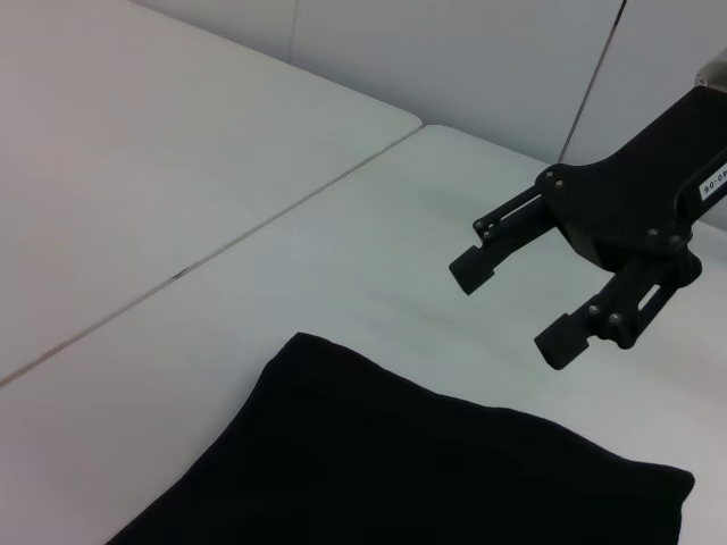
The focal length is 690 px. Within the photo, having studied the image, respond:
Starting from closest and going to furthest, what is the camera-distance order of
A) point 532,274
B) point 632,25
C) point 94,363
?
point 94,363 → point 532,274 → point 632,25

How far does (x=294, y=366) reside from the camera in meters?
0.414

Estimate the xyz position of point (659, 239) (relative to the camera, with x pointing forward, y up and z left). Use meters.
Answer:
(0.309, 0.016, -0.134)

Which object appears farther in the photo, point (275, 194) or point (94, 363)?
point (275, 194)

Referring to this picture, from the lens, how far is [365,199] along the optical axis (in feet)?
2.063

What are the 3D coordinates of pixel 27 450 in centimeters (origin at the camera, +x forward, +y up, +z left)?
(33.4, -8.3, 15.7)

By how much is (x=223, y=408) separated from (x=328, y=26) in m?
0.607

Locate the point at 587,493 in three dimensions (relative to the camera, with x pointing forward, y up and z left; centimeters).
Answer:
(37.3, -11.6, -12.4)

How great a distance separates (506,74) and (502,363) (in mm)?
439

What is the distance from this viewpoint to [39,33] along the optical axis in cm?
78.4

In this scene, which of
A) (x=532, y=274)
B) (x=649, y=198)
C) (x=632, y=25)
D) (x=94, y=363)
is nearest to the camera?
(x=649, y=198)

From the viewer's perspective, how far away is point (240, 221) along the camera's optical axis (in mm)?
549

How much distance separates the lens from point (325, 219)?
583 millimetres

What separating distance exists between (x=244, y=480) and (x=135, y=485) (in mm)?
51

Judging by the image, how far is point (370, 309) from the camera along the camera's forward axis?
490 mm

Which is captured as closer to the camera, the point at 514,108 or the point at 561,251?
the point at 561,251

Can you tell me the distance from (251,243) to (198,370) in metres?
0.148

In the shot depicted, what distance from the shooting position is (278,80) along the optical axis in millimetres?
834

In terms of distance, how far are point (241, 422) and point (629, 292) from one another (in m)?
0.207

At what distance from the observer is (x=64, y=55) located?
2.462 feet

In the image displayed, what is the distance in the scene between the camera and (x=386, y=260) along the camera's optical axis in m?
0.549

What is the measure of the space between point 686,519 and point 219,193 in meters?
0.408

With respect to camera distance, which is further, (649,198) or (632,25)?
(632,25)
